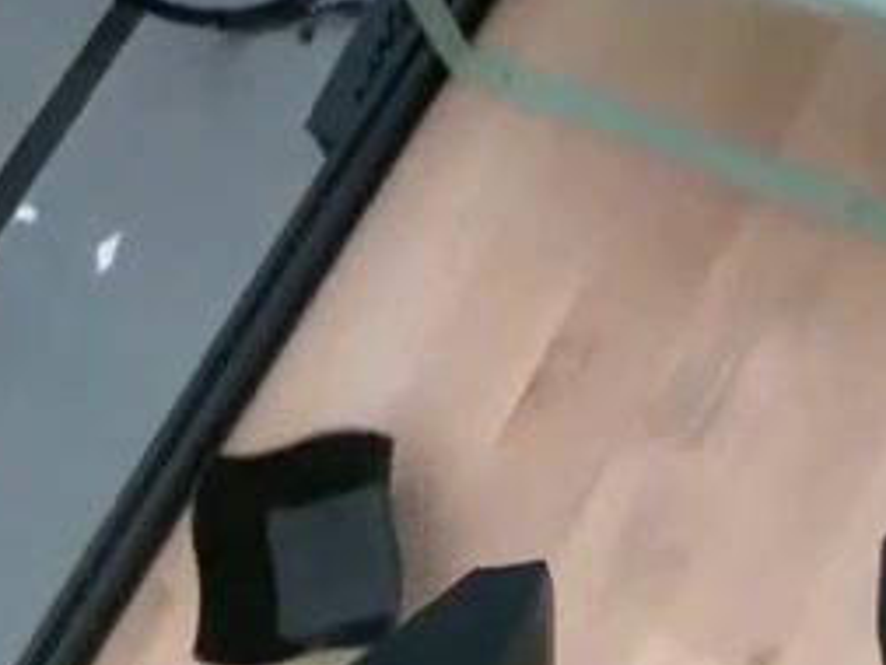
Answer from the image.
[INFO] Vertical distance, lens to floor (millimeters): 429
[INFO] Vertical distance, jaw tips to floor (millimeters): 320
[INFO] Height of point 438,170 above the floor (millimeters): 0
